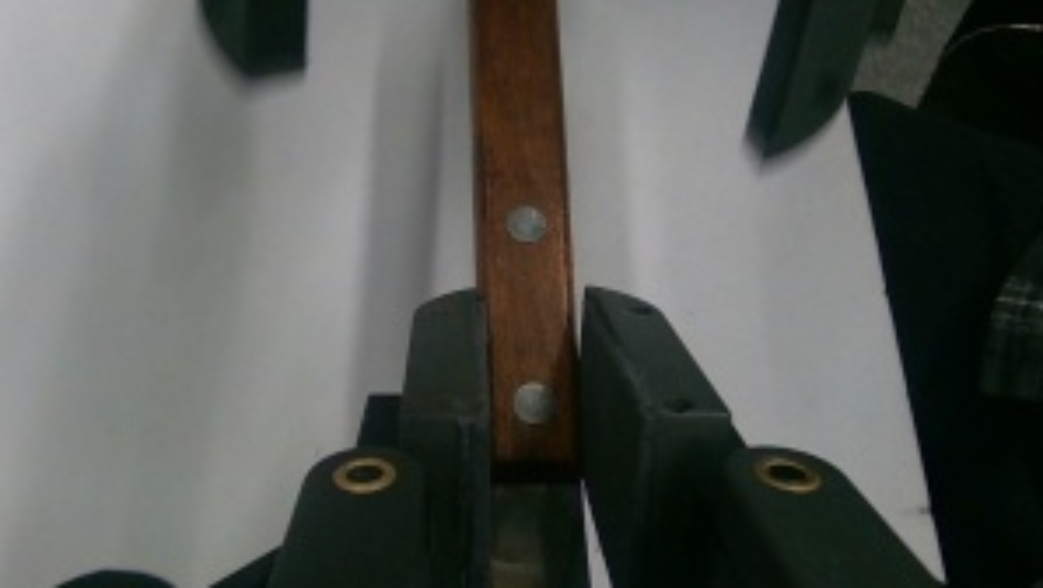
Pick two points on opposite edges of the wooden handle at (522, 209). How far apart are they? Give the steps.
Physical span ≈ 1.1 cm
Edge pixels: (477, 212), (565, 207)
Apparent span = sqrt((565 - 477)^2 + (212 - 207)^2) = 88 px
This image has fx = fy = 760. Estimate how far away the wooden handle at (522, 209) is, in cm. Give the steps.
Distance = focal length * physical span / apparent span = 760 * 1.1 / 88 = 9.5 cm
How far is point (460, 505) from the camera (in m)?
0.07
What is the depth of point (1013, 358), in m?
0.26
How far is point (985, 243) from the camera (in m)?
0.28
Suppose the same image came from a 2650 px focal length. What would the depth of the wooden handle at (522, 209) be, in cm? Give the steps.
Distance = focal length * physical span / apparent span = 2650 * 1.1 / 88 = 33.1 cm
